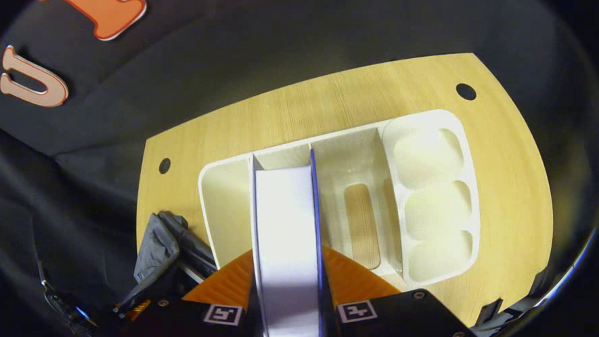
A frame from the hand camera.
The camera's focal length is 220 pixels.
Input: closer one? the book near [287, 236] / the schoolbag near [159, 250]
Output: book
Input: Can you tell how far the spot at [155, 243] is from the camera (centimeters)? Just the number.
Output: 42.1
Input: How far is the spot at [209, 218] from me, looking through this camera (centimeters)? Just the number.
Output: 28.3
Input: Distance of the spot at [447, 254] from camera < 40 centimetres? Write 1 for yes and 0 for no.
Output: 1
Input: The spot at [455, 80] — depth (centimeters)? Just the number.
Output: 36.9
Input: How far is the spot at [278, 241] from me, looking through this camera (centimeters)? Just the number.
Output: 11.3
